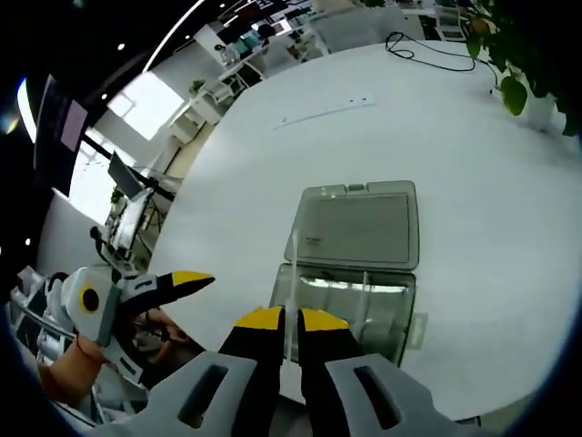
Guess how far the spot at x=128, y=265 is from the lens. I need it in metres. 1.656 meters
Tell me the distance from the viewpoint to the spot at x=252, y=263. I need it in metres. 0.320 meters
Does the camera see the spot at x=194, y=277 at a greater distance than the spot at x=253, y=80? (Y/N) N
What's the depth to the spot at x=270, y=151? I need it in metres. 0.446 meters
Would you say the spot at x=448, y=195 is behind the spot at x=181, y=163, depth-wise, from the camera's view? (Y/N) N
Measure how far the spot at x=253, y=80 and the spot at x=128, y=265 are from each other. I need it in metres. 3.551 meters
